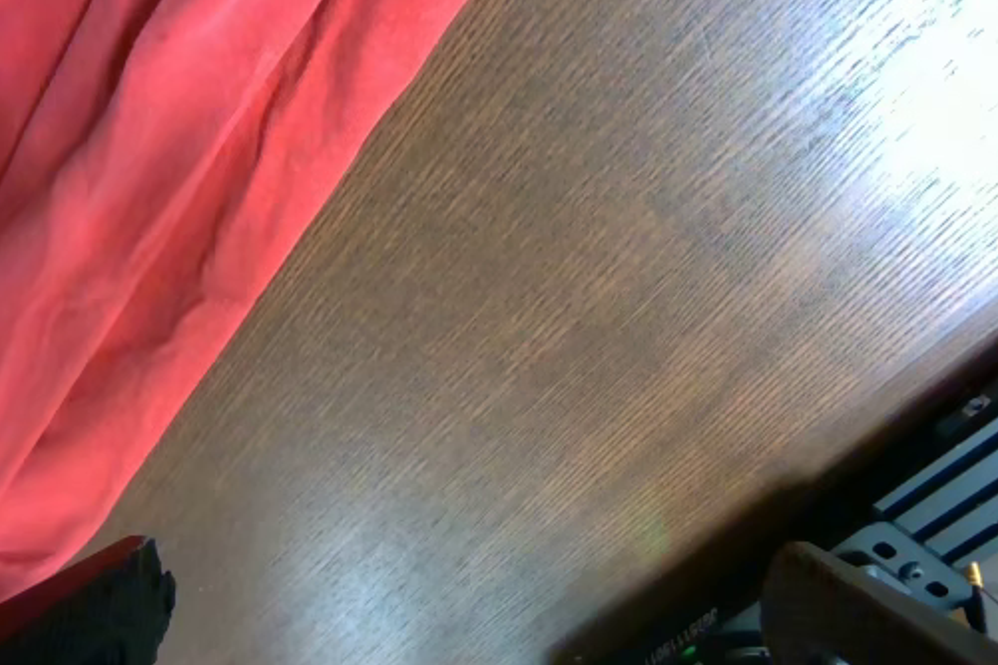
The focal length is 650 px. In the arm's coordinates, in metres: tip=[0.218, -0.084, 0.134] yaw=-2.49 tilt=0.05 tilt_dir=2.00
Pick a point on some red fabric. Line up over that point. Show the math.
Red fabric: pixel (100, 130)
Going straight down, the gripper lands at: (471, 245)
Offset right in the image ≈ -0.106 m
Offset up in the image ≈ 0.042 m
Image right, in the arm's axes = (cos(yaw), sin(yaw)) = (cos(-2.49), sin(-2.49)) = (-0.795, -0.606)
Image up, in the arm's axes = (-sin(yaw), cos(yaw)) = (0.606, -0.795)
Move = offset right × image right + offset up × image up = -0.106 × (-0.795, -0.606) + 0.042 × (0.606, -0.795) = (0.110, 0.031) m
Goal = tip + move = (0.218, -0.084) + (0.110, 0.031) = (0.328, -0.053) m
Length of the move = √(0.110² + 0.031²) = 0.114 m
Lined up before moving (within 0.02 m)? 0.114 ≥ 0.02, so no
